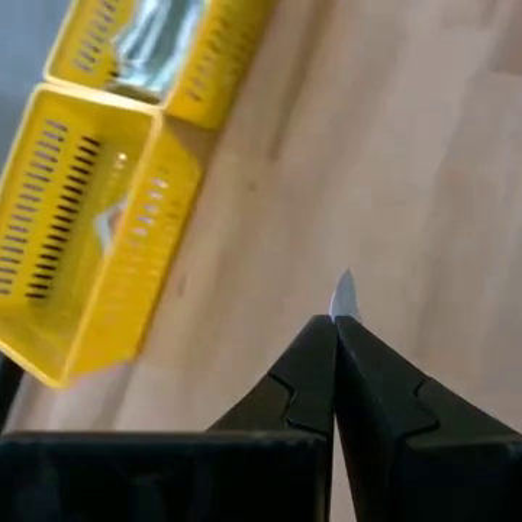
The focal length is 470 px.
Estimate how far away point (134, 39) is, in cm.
27.6
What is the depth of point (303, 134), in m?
0.26
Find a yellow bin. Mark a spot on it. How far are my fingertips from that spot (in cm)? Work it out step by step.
Where the fingertips would meet: pixel (336, 347), depth ≈ 11.0 cm
Yellow bin: pixel (63, 284), depth ≈ 31.9 cm
Forward = object depth − fingertip depth = 31.9 − 11.0 = 20.9 cm
Right of the fingertips ≈ -16.7 cm
Down from the fingertips ≈ -0.6 cm
Total distance = √(forward² + right² + down²) = √(20.9² + (-16.7)² + (-0.6)²) = 26.8 cm
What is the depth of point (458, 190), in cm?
22.0
